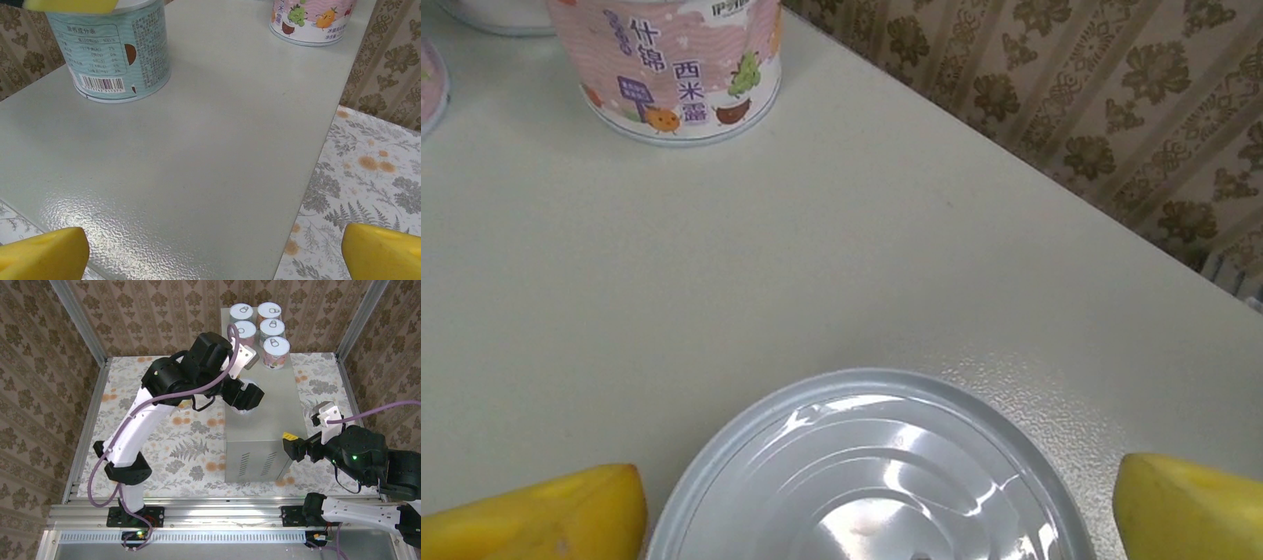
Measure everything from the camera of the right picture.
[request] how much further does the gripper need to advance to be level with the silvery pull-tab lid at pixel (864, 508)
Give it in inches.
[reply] 1.1 in.
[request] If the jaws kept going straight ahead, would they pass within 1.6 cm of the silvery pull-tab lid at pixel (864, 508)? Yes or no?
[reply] No.
